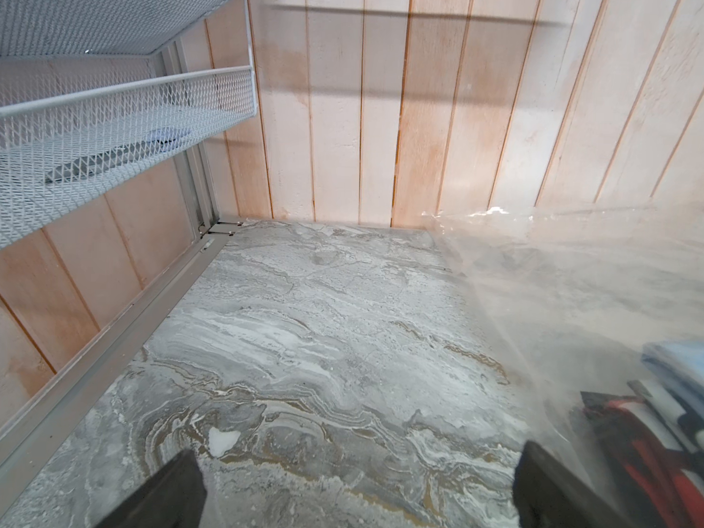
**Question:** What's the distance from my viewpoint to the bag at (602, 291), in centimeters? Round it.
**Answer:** Approximately 34cm.

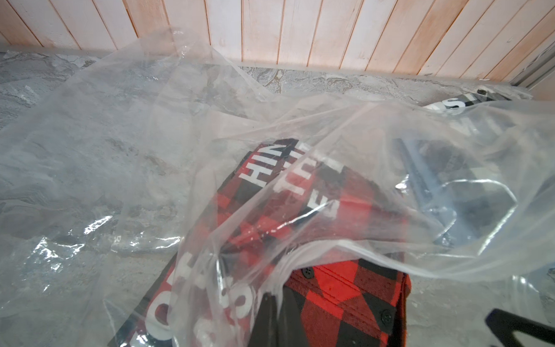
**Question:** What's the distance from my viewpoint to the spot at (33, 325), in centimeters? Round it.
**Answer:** Approximately 21cm.

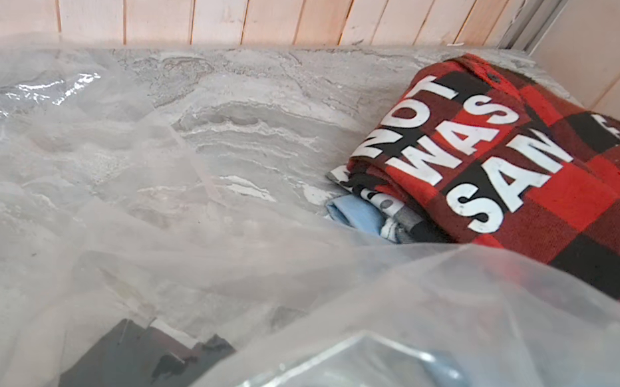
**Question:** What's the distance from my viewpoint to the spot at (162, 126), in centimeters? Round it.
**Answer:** Approximately 39cm.

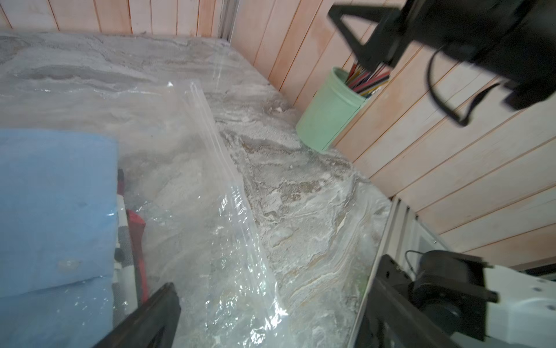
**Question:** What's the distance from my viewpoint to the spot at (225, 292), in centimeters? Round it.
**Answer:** Approximately 24cm.

